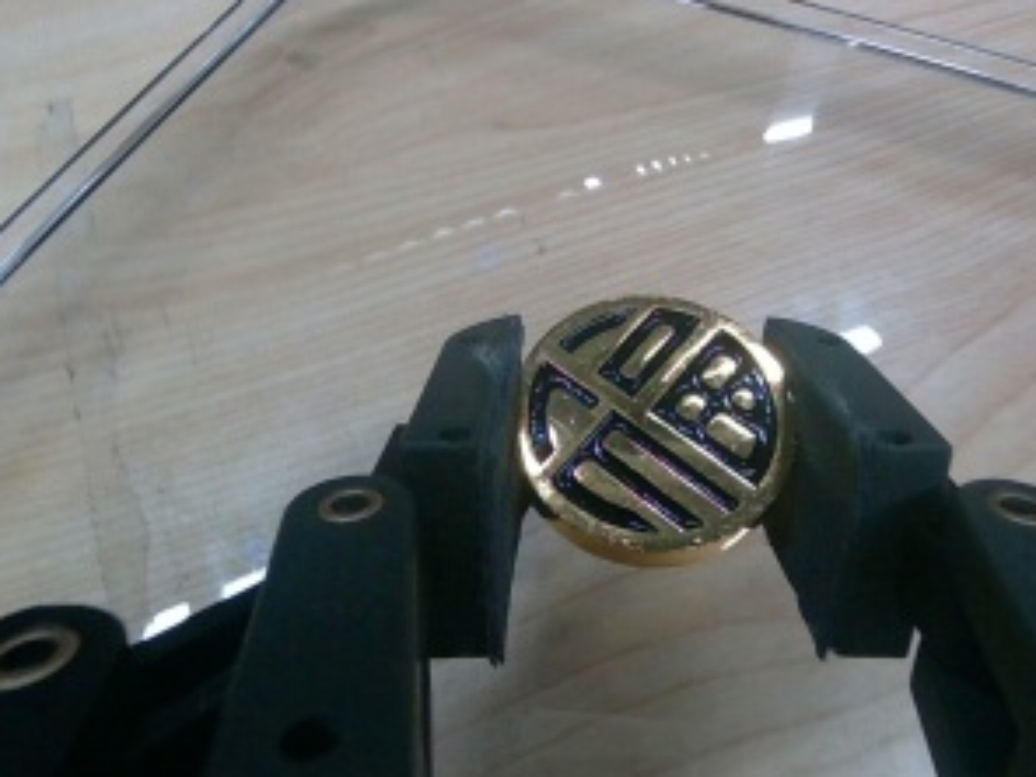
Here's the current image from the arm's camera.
Set the gripper width for the round gold coin-like disc: how wide is it? Answer in centimeters.
3.2
Where along the depth axis is the round gold coin-like disc, counting from the camera? Answer in centimeters.
9.0
